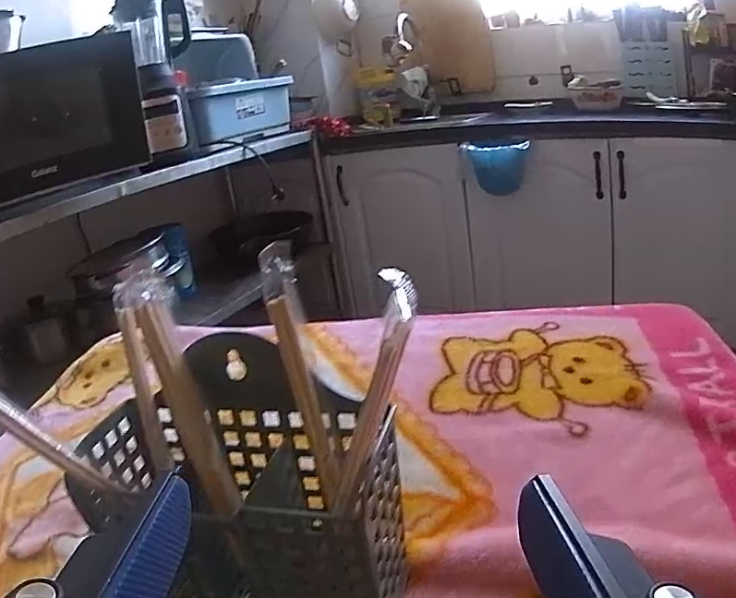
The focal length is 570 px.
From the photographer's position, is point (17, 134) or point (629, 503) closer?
point (629, 503)

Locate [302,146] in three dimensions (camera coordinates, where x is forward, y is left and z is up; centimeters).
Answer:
(164.0, 19.2, 45.6)

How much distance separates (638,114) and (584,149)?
7.91 inches

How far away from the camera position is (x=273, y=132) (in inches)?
61.70

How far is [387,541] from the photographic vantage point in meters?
0.266

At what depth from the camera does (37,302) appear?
1.109 meters

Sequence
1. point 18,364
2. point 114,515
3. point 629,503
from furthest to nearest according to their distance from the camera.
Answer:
point 18,364 → point 629,503 → point 114,515

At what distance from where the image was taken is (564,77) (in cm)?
179.1

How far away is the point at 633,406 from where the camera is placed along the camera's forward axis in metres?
0.444

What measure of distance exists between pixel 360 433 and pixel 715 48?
1892mm

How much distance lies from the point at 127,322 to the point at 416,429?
0.874 ft

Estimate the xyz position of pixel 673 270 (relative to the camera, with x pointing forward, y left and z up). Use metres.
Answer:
(1.374, -0.824, 0.088)

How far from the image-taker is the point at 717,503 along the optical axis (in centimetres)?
31.6

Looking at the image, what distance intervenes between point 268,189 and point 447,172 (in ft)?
2.009

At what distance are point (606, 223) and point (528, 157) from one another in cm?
27.1

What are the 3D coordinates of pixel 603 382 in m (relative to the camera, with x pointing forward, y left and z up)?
(0.489, -0.218, -0.074)

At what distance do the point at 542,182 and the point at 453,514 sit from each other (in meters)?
1.244

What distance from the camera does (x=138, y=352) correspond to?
0.297 m

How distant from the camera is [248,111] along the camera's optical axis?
4.795 ft

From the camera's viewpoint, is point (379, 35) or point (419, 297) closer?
point (419, 297)

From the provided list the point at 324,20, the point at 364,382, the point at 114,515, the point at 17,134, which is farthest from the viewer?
the point at 324,20

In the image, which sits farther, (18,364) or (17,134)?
(18,364)

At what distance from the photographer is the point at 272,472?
0.281 metres
